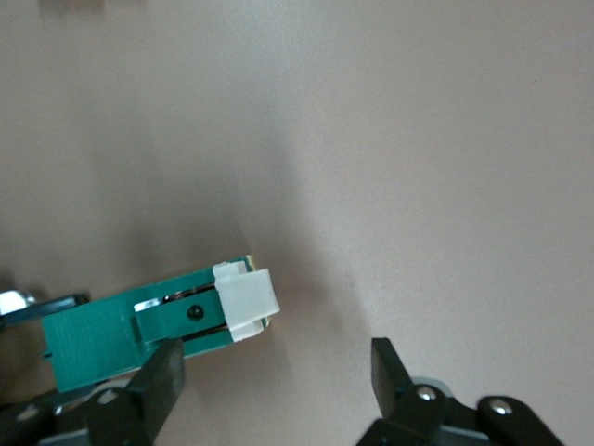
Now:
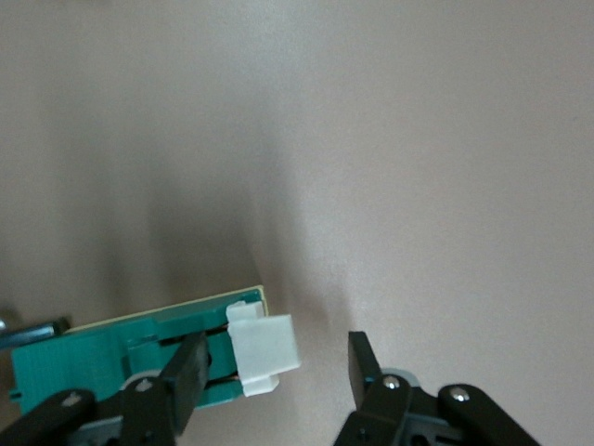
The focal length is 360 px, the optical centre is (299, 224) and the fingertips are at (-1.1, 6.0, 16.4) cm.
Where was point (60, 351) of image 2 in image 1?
[81, 317]
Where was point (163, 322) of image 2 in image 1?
[161, 283]
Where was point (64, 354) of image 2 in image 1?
[84, 319]
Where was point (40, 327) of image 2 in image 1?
[63, 299]
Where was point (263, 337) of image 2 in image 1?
[245, 289]
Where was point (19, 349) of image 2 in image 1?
[48, 317]
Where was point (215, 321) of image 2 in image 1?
[204, 279]
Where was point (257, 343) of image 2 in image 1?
[240, 294]
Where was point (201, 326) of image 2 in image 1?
[193, 284]
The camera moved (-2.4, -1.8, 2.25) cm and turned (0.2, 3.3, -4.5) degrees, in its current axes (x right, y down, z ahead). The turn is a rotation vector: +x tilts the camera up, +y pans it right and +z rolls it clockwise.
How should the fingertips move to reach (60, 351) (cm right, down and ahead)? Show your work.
Match in image 1: (81, 317)
Lens distortion: small
Without the rotation = (81, 317) rotated by (-0.2, -3.3, 4.5) degrees = (44, 303)
Parallax in y = 303 − 351 = -48 px
Pixels from centre = 303 − 224 = 79 px
Depth = (focal length × move down − pixels from centre × move ahead) ÷ parallax = (360 × (-1.8) − 79 × 2.25) ÷ (-48) = (-648 − 177.75) ÷ (-48) = -825.75 ÷ (-48) = 17.2 cm
Right of the camera ≈ -11.5 cm
Down from the camera ≈ 6.2 cm
From the fingertips = (right, down, depth) − fingertips = (-11.5, 6.2, 17.2) − (-1.1, 6.0, 16.4) = (-10.4, 0.2, 0.8) cm
Between the fingers? no
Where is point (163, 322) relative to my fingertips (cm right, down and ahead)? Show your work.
Match in image 1: (161, 283)
Lens distortion: small
Without the rotation = (161, 283) rotated by (-0.2, -3.3, 4.5) degrees = (132, 274)
Parallax in y = 274 − 322 = -48 px
Pixels from centre = 274 − 224 = 50 px
Depth = (focal length × move down − pixels from centre × move ahead) ÷ parallax = (360 × (-1.8) − 50 × 2.25) ÷ (-48) = (-648 − 112.5) ÷ (-48) = -760.5 ÷ (-48) = 15.8 cm
Right of the camera = (x − centre x) × depth ÷ focal length = (163 − 299) × 15.8 ÷ 360 = -6.0 cm
Down from the camera = (y − centre y) × depth ÷ focal length = (322 − 224) × 15.8 ÷ 360 = 4.3 cm
From the fingertips = (right, down, depth) − fingertips = (-6.0, 4.3, 15.8) − (-1.1, 6.0, 16.4) = (-4.9, -1.7, -0.6) cm
Between the fingers? maybe
